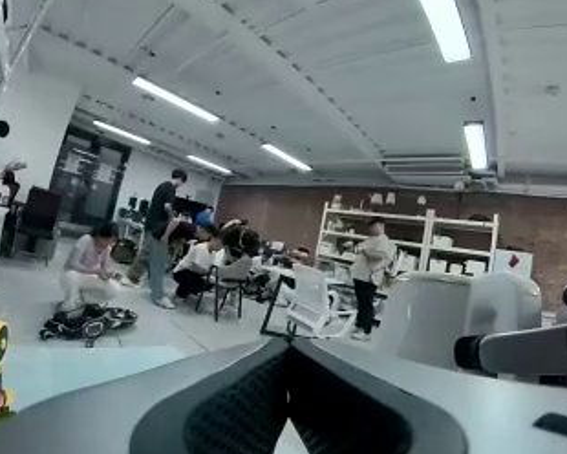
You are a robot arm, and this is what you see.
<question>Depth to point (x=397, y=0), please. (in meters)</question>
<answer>roughly 1.561 meters</answer>
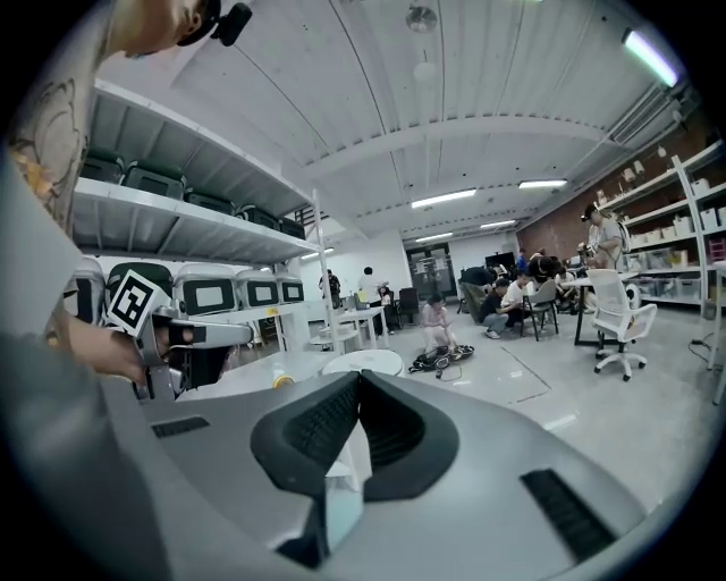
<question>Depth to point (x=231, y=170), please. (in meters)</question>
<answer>roughly 0.756 meters</answer>
